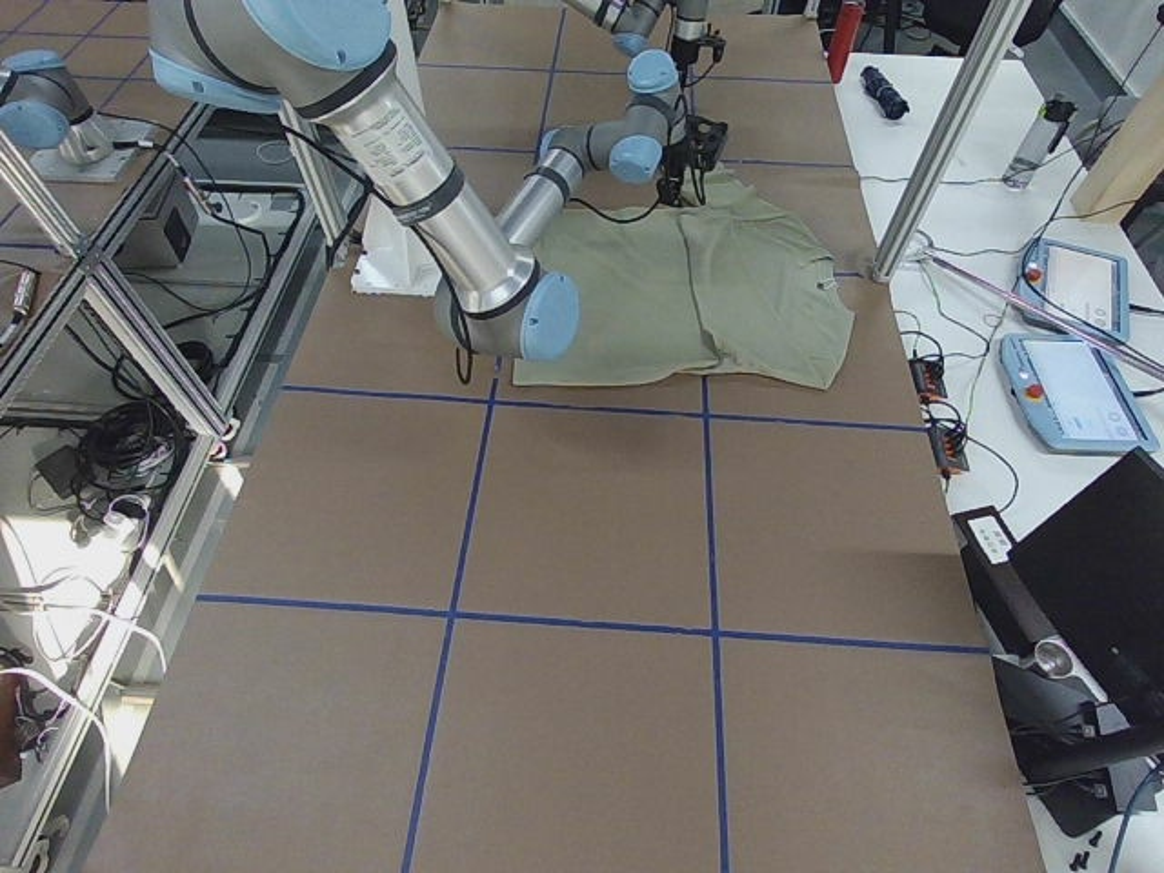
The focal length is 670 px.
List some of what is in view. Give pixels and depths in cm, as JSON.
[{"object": "black monitor stand", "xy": [1066, 742], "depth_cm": 97.5}, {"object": "clear water bottle", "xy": [1037, 144], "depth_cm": 183.3}, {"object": "black laptop", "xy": [1083, 588], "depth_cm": 89.5}, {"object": "silver stick with green tip", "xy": [1055, 315], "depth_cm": 147.7}, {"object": "aluminium frame rack", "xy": [142, 351], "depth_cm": 174.5}, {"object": "folded dark blue umbrella", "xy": [886, 95], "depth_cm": 200.4}]
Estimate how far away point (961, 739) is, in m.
0.922
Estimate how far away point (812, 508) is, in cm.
113.0
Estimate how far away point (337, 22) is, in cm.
56.6
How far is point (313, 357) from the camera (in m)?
1.311
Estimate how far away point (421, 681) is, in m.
0.967
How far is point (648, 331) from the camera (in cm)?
135.5
